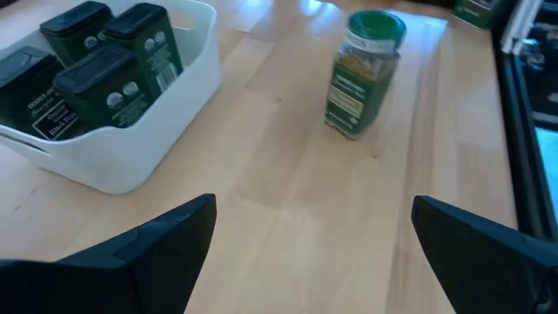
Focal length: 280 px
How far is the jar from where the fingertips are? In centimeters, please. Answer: roughly 15.4 centimeters
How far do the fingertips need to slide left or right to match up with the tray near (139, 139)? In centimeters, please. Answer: left: 12.3 centimeters
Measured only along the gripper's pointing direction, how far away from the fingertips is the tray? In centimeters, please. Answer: roughly 11.8 centimeters
